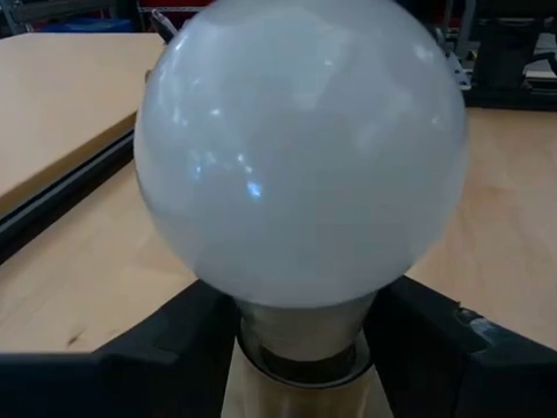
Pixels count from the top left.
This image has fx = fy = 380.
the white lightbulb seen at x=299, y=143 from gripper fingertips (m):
0.063
